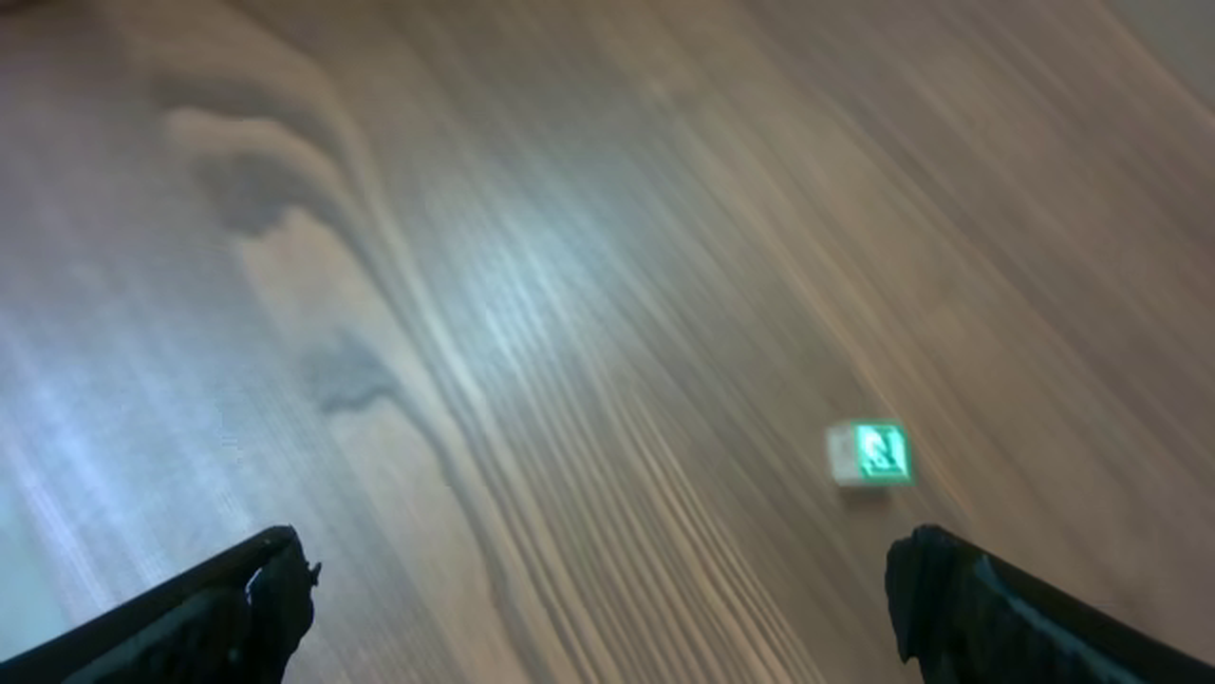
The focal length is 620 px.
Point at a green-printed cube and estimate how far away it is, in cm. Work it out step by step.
Position in the image: (866, 443)
Endpoints: (828, 453), (910, 453)
Size in the image = 910 − 828 = 82 px
Physical size ≈ 4.3 cm
Depth = focal length × physical size / size in the image = 620 × 4.3 / 82 = 32.5 cm
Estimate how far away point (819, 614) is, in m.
0.329
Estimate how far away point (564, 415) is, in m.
0.346
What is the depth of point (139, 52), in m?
0.385
